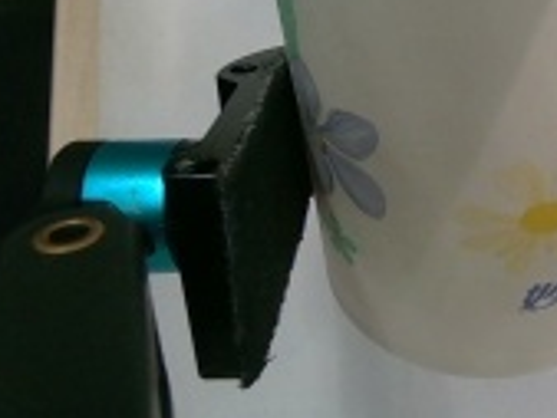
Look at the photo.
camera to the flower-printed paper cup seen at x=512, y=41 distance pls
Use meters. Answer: about 0.063 m
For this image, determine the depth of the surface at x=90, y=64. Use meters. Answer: about 0.204 m
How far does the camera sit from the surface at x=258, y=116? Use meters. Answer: about 0.085 m
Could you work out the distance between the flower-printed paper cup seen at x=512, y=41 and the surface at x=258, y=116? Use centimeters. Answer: about 3.2 cm
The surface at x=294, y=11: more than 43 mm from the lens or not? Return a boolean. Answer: true
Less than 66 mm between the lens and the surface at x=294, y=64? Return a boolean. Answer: false
